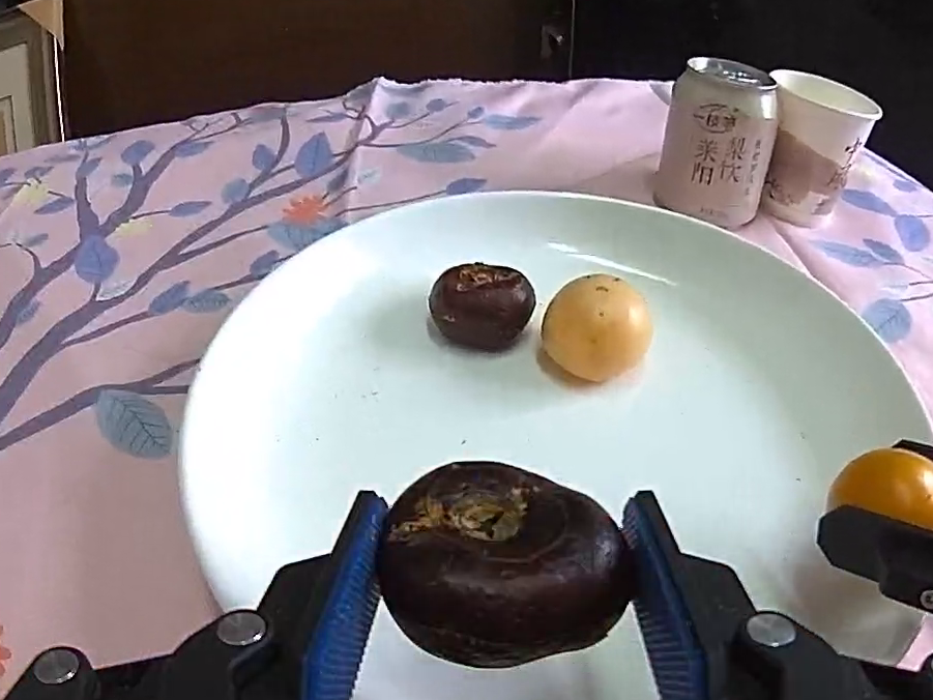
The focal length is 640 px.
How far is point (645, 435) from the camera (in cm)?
22.7
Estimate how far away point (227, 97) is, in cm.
93.6
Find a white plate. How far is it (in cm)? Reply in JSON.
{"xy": [325, 391], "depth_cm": 22.8}
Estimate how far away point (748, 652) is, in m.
0.071
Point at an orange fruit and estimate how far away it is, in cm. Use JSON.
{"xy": [901, 485], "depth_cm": 14.4}
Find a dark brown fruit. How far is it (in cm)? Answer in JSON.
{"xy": [503, 564], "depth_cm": 10.0}
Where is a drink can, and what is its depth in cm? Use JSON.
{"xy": [722, 111], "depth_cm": 31.4}
